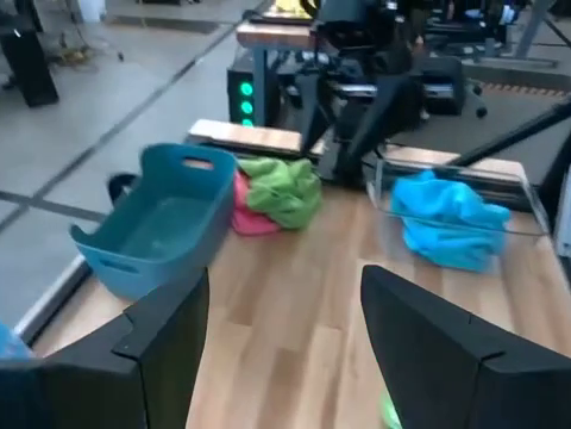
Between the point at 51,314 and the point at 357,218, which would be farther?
the point at 357,218

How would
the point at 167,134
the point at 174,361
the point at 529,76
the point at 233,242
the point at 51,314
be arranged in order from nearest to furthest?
the point at 174,361 < the point at 51,314 < the point at 233,242 < the point at 167,134 < the point at 529,76

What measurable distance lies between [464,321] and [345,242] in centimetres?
61.7

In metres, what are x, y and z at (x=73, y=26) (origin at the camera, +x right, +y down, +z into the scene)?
(-2.578, -2.278, 4.466)

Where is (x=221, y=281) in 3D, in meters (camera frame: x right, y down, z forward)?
(-0.102, 0.107, 0.605)

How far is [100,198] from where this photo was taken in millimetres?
2148

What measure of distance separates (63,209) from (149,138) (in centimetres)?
85.1

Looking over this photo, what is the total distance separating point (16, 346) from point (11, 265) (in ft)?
5.809

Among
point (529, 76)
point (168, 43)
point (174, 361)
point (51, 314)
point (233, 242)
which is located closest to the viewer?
point (174, 361)

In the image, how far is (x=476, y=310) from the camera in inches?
23.13

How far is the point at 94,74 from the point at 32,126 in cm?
105.3

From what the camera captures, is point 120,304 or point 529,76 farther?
point 529,76

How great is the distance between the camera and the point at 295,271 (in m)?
0.631

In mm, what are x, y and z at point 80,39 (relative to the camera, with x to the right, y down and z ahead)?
(-2305, -1959, 4140)

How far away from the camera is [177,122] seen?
2.895 metres

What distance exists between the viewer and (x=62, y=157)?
245.8 centimetres

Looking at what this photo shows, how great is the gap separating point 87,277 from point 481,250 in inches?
24.61

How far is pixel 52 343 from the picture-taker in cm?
50.4

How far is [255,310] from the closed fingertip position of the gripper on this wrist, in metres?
0.477

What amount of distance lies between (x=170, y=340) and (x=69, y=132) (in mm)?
3139

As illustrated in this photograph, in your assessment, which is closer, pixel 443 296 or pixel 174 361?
pixel 174 361

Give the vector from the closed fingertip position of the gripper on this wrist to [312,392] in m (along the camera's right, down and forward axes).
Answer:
(0.031, 0.201, 0.370)

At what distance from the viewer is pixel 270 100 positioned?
2118 mm

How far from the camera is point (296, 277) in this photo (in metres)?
0.622

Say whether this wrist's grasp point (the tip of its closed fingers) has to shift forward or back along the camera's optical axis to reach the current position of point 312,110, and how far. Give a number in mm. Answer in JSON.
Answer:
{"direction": "forward", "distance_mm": 270}

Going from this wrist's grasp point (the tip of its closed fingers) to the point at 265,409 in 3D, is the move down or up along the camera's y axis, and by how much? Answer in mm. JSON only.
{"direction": "down", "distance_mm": 214}

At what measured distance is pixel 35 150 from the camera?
2510mm
